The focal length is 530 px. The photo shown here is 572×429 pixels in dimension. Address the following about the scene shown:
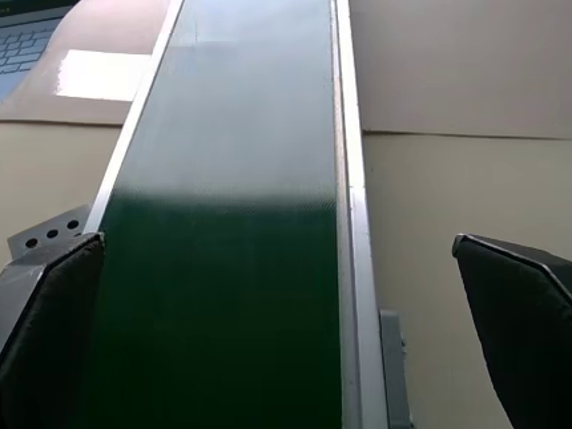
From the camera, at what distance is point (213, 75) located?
22.6cm

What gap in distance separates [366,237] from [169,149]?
8.6 centimetres

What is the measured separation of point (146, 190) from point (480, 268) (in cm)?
12.6

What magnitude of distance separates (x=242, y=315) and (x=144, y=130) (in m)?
0.099

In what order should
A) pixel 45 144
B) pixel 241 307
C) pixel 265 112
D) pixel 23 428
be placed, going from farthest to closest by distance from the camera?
pixel 45 144 → pixel 265 112 → pixel 241 307 → pixel 23 428

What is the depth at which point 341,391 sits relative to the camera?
0.136m

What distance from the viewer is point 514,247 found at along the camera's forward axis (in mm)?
91

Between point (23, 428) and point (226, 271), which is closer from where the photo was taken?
point (23, 428)

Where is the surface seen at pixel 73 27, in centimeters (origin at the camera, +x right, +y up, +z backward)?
(-16.8, 14.9, -40.2)

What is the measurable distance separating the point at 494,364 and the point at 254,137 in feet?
0.433

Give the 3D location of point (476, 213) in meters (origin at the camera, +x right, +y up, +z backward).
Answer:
(0.086, 0.000, -0.245)

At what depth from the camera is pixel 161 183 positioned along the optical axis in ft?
0.623

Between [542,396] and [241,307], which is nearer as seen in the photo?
[542,396]

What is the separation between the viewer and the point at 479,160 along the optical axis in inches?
10.63

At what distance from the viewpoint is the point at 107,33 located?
0.383 metres

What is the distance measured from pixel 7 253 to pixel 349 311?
7.27 inches

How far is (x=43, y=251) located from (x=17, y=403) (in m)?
0.030

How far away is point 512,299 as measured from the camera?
8.6 centimetres

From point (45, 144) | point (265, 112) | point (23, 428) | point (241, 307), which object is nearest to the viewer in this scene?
point (23, 428)

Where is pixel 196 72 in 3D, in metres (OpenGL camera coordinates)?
(-0.039, 0.062, -0.228)

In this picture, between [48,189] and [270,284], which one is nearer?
[270,284]

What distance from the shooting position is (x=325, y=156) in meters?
0.193

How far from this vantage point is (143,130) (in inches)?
8.35
